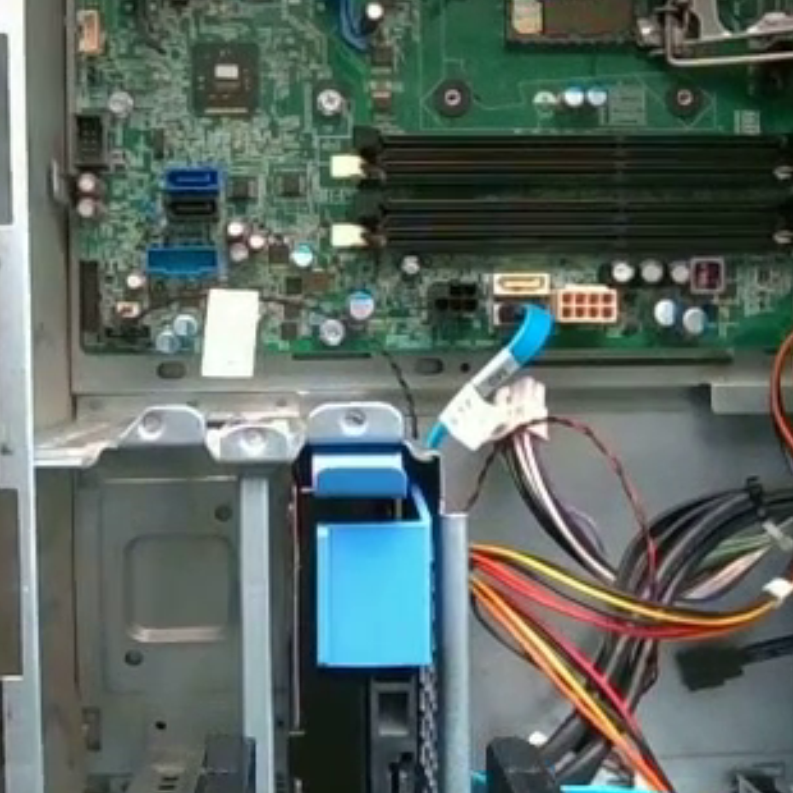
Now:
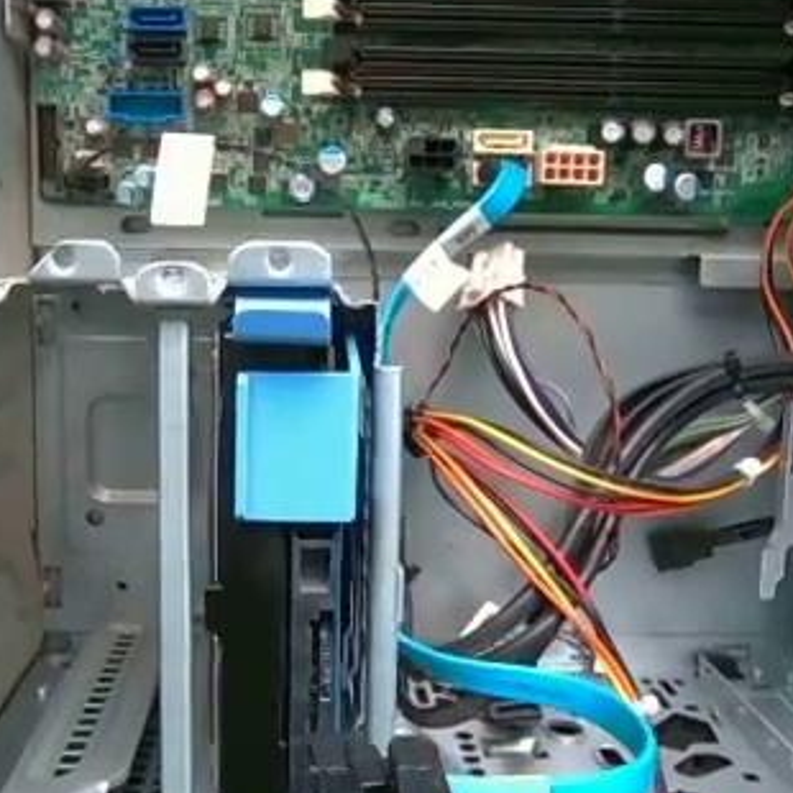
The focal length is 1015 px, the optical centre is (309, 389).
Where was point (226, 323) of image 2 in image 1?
[302, 478]
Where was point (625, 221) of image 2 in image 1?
[636, 353]
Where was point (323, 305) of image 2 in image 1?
[396, 460]
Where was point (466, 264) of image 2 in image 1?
[493, 401]
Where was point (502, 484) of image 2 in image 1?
[542, 613]
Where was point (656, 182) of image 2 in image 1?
[665, 317]
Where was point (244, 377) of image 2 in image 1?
[323, 529]
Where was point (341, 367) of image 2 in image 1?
[411, 516]
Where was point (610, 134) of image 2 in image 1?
[620, 274]
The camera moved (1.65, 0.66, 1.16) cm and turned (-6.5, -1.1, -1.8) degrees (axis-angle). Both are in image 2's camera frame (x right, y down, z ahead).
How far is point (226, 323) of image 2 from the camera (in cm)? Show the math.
Same point in image 1: (302, 478)
Lens distortion: small
Corrected for the turn = (302, 478) rotated by (6.5, 1.1, 1.8) degrees = (321, 363)
Parallax in x = 321 - 226 = 95 px
Pixels from centre = 321 - 309 = 12 px
Depth = (focal length * move right - pixels from centre * move ahead) / parallax = (1015 * 1.65 - 12 * 1.16) / 95 = (1674.75 - 13.92) / 95 = 1660.83 / 95 = 17.5 cm
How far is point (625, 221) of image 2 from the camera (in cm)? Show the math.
Same point in image 1: (636, 353)
Lens distortion: small
Corrected for the turn = (636, 353) rotated by (6.5, 1.1, 1.8) degrees = (664, 247)
Parallax in x = 664 - 625 = 39 px
Pixels from centre = 664 - 309 = 355 px
Depth = (focal length * move right - pixels from centre * move ahead) / parallax = (1015 * 1.65 - 355 * 1.16) / 39 = (1674.75 - 411.8) / 39 = 1262.95 / 39 = 32.4 cm
